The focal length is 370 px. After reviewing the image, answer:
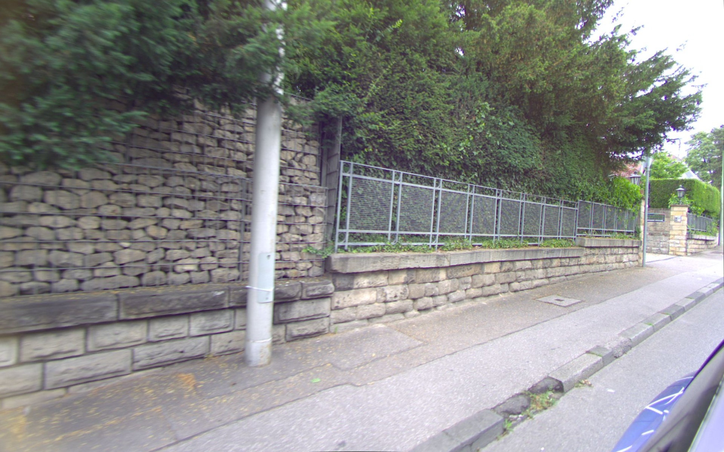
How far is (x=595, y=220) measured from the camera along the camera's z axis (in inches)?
379

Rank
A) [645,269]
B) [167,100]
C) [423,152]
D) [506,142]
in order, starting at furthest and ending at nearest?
[645,269] → [506,142] → [423,152] → [167,100]

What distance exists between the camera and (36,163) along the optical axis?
213 centimetres

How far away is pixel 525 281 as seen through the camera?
7064 millimetres

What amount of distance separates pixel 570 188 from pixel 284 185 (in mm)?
7301

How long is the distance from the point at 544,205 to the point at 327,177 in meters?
5.48

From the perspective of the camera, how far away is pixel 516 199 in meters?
7.23

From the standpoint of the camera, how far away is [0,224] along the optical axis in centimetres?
265

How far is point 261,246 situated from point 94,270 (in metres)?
1.29

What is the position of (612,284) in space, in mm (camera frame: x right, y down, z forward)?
(5461, 1290, 8002)

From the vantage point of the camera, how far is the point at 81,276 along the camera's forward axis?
9.49 feet

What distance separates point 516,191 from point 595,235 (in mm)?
3523

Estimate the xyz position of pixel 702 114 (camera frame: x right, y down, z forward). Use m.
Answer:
(7.78, -2.32, 8.43)

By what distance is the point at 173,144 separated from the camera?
138 inches

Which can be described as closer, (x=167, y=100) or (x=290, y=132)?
(x=167, y=100)

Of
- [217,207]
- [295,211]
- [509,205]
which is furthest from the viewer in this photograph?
[509,205]

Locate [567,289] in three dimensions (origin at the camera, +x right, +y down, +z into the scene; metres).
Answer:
(4.08, 1.27, 7.25)

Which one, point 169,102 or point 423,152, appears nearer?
point 169,102

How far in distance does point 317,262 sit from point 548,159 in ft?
18.9

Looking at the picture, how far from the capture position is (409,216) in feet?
18.2

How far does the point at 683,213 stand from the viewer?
15.8m

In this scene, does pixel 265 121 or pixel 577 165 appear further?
pixel 577 165

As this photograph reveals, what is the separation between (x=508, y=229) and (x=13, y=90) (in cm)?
707
